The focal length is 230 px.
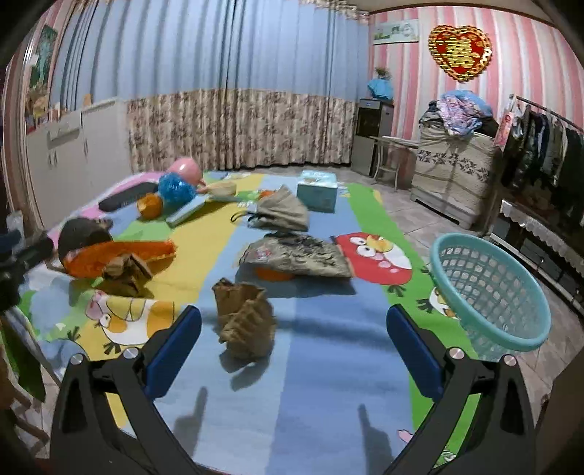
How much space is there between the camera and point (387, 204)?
6.202ft

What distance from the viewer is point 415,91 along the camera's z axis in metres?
2.006

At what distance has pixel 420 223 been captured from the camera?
1601mm

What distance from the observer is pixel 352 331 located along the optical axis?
17.2cm

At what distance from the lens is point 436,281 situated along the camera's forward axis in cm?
23.2

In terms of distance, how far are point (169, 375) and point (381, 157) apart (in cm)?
287.9

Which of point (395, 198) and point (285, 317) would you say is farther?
point (395, 198)

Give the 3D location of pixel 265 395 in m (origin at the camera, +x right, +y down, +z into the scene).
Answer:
(-0.018, 0.103, 0.122)

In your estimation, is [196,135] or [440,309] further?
[196,135]

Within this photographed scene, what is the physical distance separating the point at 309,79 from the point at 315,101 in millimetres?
305

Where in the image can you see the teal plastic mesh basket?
[493, 292]

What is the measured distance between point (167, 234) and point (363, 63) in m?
3.462

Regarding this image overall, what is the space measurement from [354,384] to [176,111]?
2.498m

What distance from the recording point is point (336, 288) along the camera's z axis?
22.1cm

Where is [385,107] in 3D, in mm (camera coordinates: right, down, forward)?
(1170, -1670, 2305)

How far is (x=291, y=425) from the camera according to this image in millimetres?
106

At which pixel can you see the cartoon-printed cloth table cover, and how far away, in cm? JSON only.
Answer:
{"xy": [329, 365], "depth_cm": 14.7}

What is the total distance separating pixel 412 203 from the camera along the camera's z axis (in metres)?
2.007

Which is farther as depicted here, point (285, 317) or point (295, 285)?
point (295, 285)
